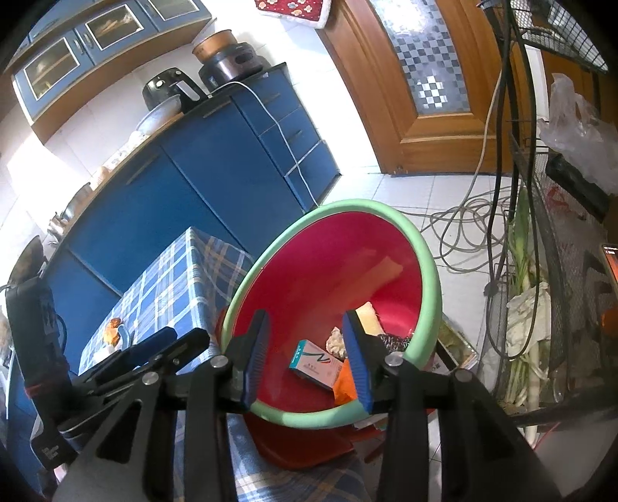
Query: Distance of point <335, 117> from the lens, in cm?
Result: 111.4 cm
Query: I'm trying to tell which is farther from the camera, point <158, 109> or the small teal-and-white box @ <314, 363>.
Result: point <158, 109>
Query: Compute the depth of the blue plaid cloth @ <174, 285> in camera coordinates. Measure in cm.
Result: 33.6 cm
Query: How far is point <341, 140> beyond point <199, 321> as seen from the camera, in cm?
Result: 98.1 cm
